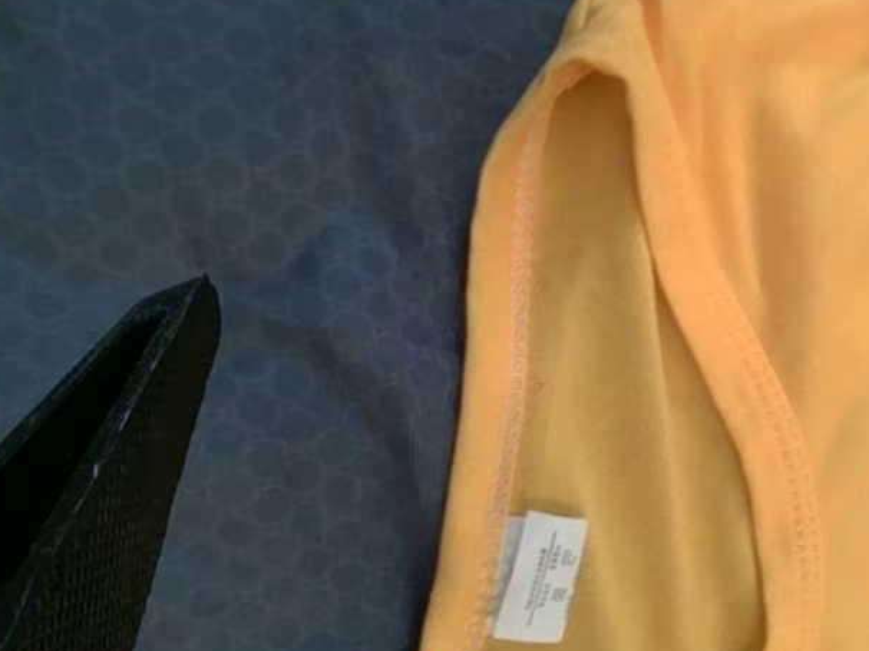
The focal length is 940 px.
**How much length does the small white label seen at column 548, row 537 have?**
roughly 2 cm

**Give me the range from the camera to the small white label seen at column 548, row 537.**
roughly 17 cm

